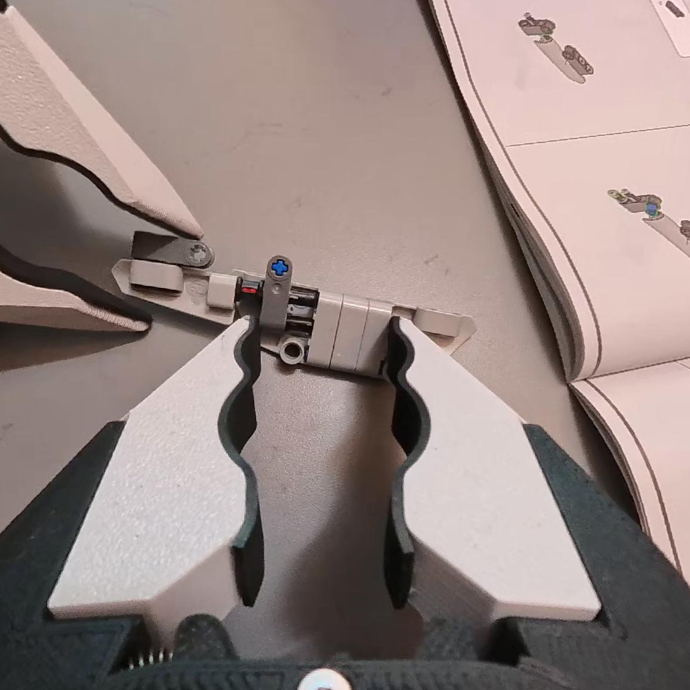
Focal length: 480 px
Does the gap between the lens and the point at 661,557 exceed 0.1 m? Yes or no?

no

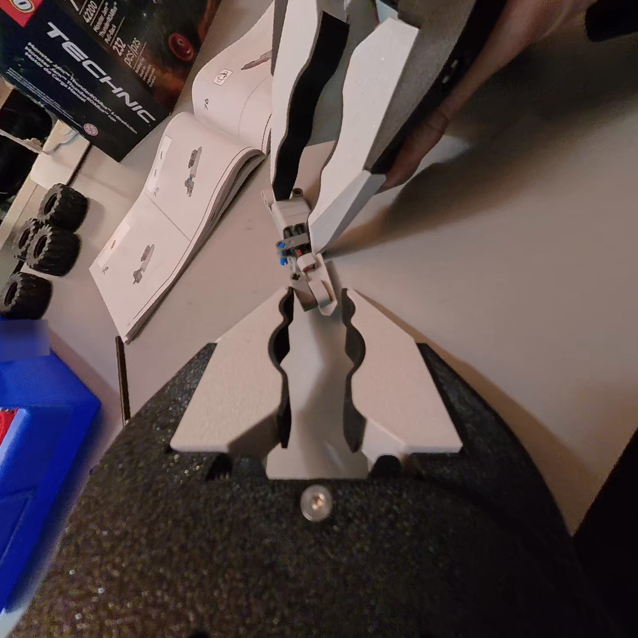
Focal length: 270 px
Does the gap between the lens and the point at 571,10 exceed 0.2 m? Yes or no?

no

